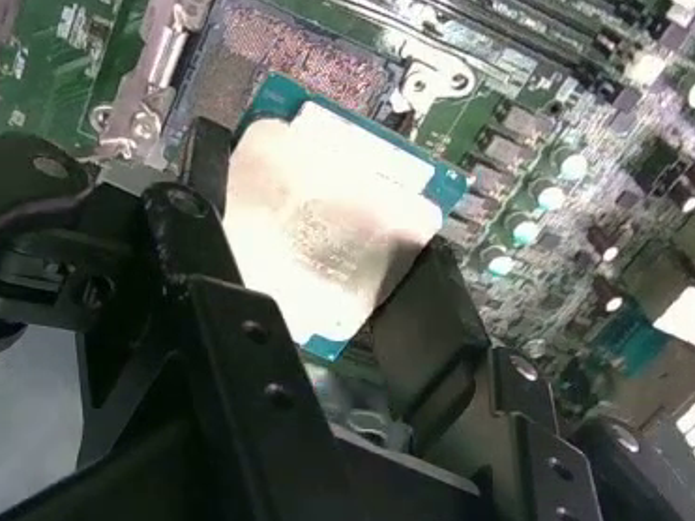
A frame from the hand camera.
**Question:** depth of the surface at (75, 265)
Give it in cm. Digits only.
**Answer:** 9.9

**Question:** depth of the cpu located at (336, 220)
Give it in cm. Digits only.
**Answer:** 14.4

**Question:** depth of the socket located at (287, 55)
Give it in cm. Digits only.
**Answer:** 21.8

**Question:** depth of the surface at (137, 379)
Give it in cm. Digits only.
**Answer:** 9.2

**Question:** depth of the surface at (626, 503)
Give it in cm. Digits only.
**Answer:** 10.9

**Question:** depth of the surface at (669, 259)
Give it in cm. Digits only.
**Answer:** 25.9

